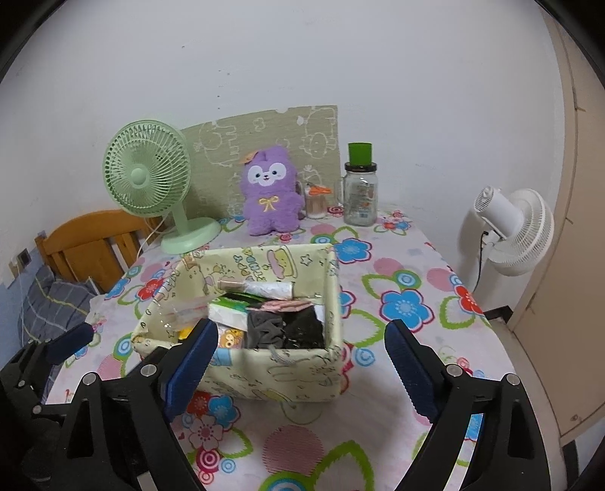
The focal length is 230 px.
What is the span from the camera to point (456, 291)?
0.31m

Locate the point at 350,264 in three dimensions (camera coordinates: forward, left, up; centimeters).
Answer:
(40.2, -8.7, -1.0)

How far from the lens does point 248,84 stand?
456mm

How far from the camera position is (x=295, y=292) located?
11.99 inches

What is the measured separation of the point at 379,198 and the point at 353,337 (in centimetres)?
47.7

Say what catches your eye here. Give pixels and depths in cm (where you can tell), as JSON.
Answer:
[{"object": "purple plush toy", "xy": [270, 190], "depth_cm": 50.0}, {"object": "white fan", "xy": [510, 230]}, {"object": "pale yellow cartoon-print fabric basket", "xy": [264, 377], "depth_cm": 17.0}]

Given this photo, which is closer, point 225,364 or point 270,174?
point 225,364

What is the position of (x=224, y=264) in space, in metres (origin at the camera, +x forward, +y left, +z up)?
(0.293, 0.100, -0.007)

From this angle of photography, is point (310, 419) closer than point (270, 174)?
Yes

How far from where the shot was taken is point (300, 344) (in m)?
0.23

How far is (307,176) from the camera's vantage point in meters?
0.60

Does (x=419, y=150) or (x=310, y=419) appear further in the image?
(x=419, y=150)

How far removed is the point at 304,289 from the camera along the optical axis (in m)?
0.30

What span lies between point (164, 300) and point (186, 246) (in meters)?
0.31

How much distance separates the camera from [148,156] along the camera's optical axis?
34.2 centimetres

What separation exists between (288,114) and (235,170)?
206 mm

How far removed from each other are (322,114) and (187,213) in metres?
0.48

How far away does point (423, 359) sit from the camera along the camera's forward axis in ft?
0.25
